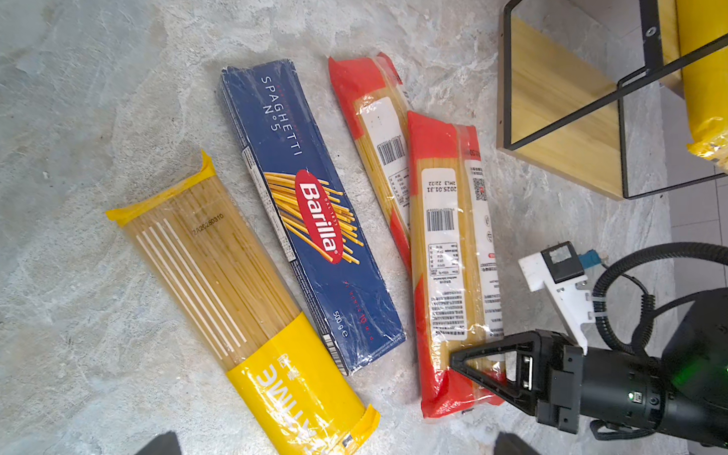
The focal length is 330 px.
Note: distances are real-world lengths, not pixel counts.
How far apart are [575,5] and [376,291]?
27.27 inches

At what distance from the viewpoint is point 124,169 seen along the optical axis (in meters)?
0.26

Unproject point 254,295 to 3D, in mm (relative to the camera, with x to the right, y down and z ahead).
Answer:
(-91, 54, 266)

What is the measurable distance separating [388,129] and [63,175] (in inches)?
11.25

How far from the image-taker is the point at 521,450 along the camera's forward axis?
0.275 feet

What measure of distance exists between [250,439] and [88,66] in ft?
1.02

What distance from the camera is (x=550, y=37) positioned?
2.043ft

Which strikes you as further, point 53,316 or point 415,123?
point 415,123

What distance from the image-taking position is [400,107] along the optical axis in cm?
36.7

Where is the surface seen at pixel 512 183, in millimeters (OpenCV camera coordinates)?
(211, -56, 501)

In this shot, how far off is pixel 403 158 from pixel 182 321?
26.2 centimetres

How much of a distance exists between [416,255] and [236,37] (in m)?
0.27

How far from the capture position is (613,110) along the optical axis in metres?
0.67

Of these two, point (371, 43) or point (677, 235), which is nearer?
point (371, 43)

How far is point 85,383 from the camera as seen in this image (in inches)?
8.65

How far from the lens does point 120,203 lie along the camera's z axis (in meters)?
0.25

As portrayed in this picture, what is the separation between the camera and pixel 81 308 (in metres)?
0.23

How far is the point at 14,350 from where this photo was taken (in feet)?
0.67

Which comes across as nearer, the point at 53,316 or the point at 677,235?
the point at 53,316

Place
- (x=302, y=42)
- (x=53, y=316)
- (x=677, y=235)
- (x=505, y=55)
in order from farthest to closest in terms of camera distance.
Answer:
(x=677, y=235) > (x=505, y=55) > (x=302, y=42) > (x=53, y=316)

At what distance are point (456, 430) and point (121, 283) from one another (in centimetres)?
36.8

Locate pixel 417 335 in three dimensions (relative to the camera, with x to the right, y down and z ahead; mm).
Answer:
(58, 115, 371)

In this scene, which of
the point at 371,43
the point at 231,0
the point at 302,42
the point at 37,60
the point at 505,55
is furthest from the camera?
the point at 505,55
